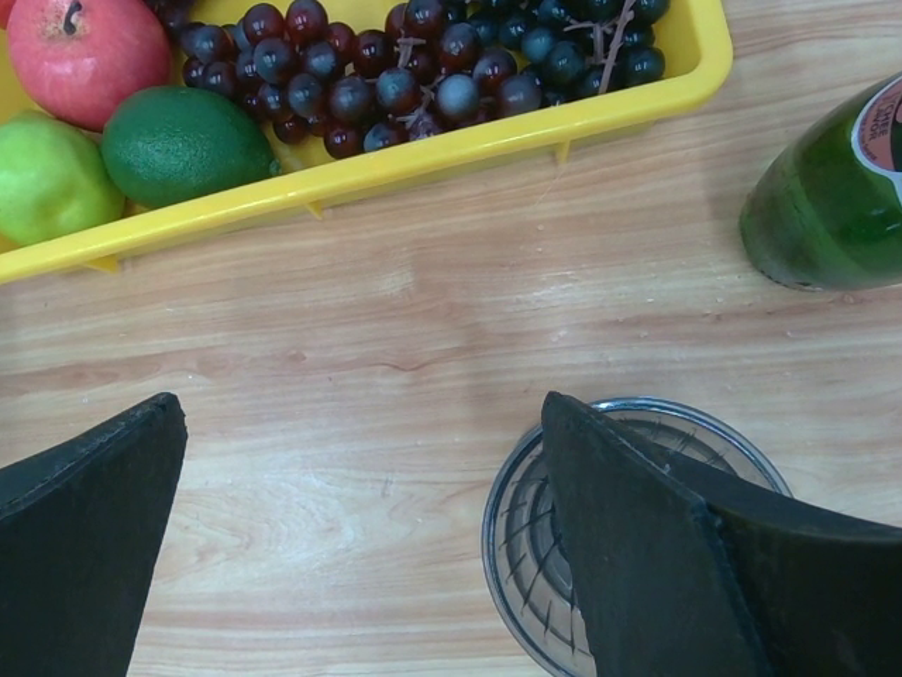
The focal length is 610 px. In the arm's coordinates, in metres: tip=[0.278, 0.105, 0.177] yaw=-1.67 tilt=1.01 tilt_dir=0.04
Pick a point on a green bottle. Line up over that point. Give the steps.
Green bottle: pixel (853, 222)
Spot straight below the gripper: (425, 406)
Gap right in the image: about 0.155 m
Gap up in the image: about 0.060 m
Image right, in the arm's axes = (cos(yaw), sin(yaw)) = (cos(-1.67), sin(-1.67)) = (-0.099, -0.995)
Image up, in the arm's axes = (-sin(yaw), cos(yaw)) = (0.995, -0.099)
Move = gap right * image right + gap up * image up = 0.155 * (-0.099, -0.995) + 0.060 * (0.995, -0.099) = (0.044, -0.160) m
Goal = tip + move = (0.278, 0.105) + (0.044, -0.160) = (0.322, -0.055) m
Length of the move = sqrt(0.044^2 + (-0.160)^2) = 0.166 m
Already lined up (within 0.02 m)? 0.166 >= 0.02, so no
